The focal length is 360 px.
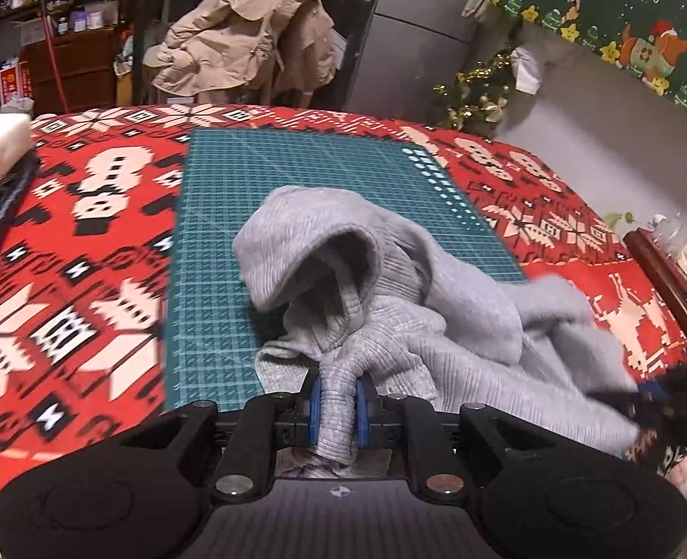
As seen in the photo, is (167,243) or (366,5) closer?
(167,243)

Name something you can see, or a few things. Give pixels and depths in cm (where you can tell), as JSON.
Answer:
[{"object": "red patterned tablecloth", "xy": [78, 259], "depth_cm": 20.2}, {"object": "green cutting mat", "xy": [256, 201]}, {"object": "beige coat", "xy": [245, 33], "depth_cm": 78.7}, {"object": "grey ribbed knit garment", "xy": [390, 307]}]

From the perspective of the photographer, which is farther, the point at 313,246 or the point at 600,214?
the point at 600,214

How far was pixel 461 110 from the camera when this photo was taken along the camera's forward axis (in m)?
1.334

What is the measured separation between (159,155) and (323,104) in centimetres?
148.7

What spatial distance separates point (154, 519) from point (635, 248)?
0.841 metres

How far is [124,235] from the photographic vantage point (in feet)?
0.750

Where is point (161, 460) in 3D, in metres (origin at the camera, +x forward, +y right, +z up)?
(0.059, -0.037, -0.036)

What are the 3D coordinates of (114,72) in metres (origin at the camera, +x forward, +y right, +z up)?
(1.169, -1.023, 0.947)

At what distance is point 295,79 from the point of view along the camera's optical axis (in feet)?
3.389

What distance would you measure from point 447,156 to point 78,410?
489mm

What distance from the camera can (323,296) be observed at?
0.168m

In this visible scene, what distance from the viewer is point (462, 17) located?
123.9cm

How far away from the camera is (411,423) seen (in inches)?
3.29

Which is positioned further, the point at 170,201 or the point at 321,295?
the point at 170,201

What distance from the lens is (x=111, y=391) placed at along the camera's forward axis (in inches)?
5.99

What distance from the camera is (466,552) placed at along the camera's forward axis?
0.041 m

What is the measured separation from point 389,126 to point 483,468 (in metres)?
0.509
